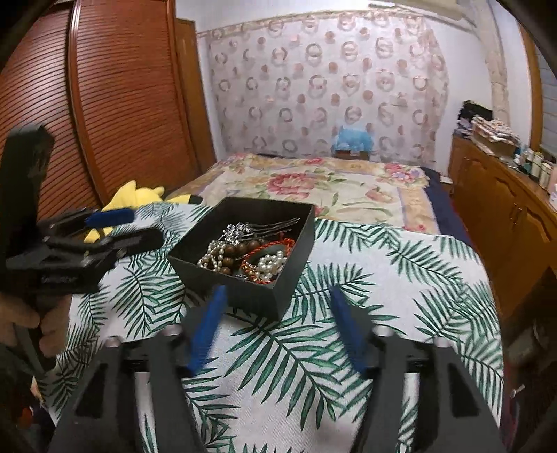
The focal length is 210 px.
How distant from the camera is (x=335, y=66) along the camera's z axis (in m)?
1.40

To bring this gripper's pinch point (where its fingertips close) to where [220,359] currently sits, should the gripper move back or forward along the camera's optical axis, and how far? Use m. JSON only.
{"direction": "forward", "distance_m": 0.041}

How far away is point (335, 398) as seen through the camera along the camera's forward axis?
130 millimetres

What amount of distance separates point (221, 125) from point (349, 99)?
1.37 meters

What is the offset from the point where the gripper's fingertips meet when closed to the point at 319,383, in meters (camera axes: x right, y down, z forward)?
(0.033, 0.086, 0.014)

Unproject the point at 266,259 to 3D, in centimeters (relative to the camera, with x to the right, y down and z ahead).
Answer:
(-1.3, 2.8, 24.5)

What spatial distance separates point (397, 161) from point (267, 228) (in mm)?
1926

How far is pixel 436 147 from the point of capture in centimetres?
145.9

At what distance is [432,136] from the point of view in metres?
1.41

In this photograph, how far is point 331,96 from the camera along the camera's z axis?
5.224ft

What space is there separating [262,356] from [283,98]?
2088mm

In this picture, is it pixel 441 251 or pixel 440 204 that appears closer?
pixel 441 251

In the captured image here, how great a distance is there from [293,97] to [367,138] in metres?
0.78

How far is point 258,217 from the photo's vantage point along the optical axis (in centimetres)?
28.6

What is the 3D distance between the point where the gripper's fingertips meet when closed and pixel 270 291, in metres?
0.04

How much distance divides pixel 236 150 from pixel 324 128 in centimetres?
99.8

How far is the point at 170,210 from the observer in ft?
1.34

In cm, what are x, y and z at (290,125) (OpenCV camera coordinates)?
(12.6, -105.5, 188.1)

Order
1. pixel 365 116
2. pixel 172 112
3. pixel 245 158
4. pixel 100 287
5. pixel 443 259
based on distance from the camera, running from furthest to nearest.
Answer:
pixel 365 116 → pixel 245 158 → pixel 172 112 → pixel 100 287 → pixel 443 259

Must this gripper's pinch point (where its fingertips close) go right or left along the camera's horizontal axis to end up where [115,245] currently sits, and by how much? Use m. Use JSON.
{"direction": "left", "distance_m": 0.105}

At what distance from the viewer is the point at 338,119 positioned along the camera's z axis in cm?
170.8

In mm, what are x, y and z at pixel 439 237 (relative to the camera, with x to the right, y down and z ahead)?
(238, 3, 250)

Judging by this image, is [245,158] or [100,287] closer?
[100,287]

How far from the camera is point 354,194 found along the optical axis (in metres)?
0.95

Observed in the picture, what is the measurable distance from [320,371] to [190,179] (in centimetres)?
142.6

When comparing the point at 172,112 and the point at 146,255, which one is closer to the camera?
the point at 146,255

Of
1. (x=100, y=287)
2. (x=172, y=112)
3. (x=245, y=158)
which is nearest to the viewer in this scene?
(x=100, y=287)
